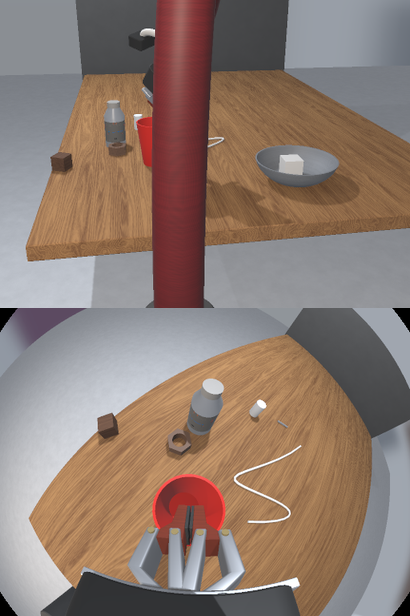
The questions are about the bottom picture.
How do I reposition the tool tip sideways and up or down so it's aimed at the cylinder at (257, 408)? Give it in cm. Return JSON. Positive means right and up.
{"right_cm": 12.3, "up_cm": 6.7}
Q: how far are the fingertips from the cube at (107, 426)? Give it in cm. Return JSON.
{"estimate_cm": 21.7}
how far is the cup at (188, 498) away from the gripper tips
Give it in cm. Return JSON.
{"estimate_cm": 13.5}
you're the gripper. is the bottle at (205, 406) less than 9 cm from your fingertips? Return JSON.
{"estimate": false}
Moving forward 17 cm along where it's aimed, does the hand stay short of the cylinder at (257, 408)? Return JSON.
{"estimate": true}
